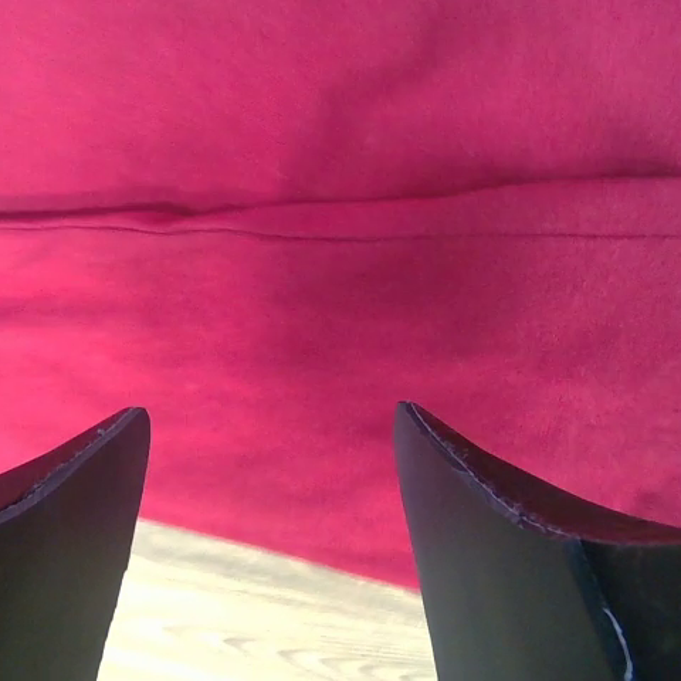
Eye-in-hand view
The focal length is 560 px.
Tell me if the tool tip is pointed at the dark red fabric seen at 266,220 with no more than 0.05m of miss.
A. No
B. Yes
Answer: B
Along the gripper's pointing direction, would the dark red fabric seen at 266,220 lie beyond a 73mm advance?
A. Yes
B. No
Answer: B
